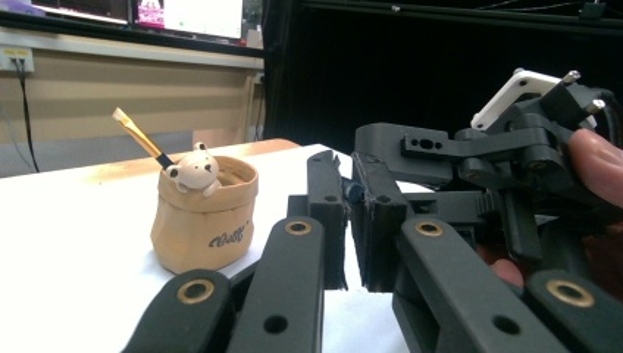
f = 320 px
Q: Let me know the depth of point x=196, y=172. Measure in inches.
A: 8.4
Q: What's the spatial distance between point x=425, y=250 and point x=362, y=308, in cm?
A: 21.0
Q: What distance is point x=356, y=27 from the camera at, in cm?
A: 121.5
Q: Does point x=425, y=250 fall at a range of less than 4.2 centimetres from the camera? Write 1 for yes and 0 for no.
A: 0
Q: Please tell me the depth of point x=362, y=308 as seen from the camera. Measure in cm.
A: 25.6
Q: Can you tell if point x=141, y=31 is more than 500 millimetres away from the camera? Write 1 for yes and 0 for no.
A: 1
